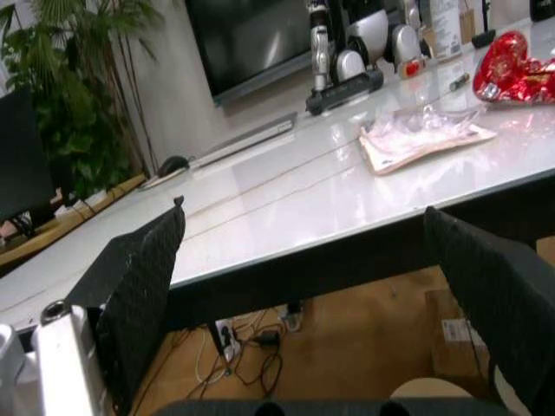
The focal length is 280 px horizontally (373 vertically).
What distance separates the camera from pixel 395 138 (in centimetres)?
34.3

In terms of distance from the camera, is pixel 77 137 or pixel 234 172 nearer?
pixel 234 172

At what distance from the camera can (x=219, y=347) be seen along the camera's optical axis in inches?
49.65

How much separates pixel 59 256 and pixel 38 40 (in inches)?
74.58

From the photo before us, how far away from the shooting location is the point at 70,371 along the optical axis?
6.0 cm

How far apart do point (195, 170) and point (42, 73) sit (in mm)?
2182

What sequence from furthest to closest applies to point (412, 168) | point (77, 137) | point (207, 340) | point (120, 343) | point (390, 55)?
1. point (77, 137)
2. point (207, 340)
3. point (390, 55)
4. point (412, 168)
5. point (120, 343)

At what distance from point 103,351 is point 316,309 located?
146.0 cm

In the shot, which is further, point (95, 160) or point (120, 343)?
point (95, 160)

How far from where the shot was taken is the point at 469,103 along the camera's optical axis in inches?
13.74

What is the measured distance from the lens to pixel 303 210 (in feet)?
0.914

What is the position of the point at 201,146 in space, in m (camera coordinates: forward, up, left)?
(2.738, 0.464, 0.727)

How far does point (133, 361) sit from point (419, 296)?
55.60 inches

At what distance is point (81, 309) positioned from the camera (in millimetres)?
70

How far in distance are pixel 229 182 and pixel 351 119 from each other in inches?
9.92

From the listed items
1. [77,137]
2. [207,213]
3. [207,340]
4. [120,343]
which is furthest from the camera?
[77,137]

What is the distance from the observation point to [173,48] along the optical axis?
2563mm

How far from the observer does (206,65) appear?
243.3 centimetres

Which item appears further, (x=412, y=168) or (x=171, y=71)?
(x=171, y=71)

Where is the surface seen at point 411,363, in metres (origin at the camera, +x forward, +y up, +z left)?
(1.038, -0.432, -0.505)

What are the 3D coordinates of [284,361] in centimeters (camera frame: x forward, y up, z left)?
(126.3, -51.7, -4.0)

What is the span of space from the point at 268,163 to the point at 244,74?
2.080m

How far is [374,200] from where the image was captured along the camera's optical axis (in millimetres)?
238
